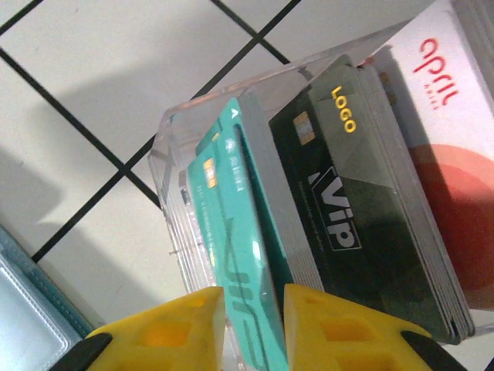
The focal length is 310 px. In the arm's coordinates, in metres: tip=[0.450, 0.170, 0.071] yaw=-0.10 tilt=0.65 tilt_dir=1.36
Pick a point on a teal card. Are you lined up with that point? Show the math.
Teal card: pixel (231, 225)
Where the gripper would land if lowered vertically: (251, 296)
Offset right in the picture ≈ -0.006 m
Offset up in the picture ≈ 0.024 m
Picture right, in the arm's axes = (cos(yaw), sin(yaw)) = (cos(-0.10), sin(-0.10)) = (0.995, -0.100)
Picture up, in the arm's axes = (-sin(yaw), cos(yaw)) = (0.100, 0.995)
Move = offset right * picture right + offset up * picture up = -0.006 * (0.995, -0.100) + 0.024 * (0.100, 0.995) = (-0.004, 0.024) m
New position = tip + move = (0.450, 0.170) + (-0.004, 0.024) = (0.446, 0.194) m
Length of the move = sqrt((-0.004)^2 + 0.024^2) = 0.024 m
Lined up (within 0.02 m)? 0.024 >= 0.02, so no
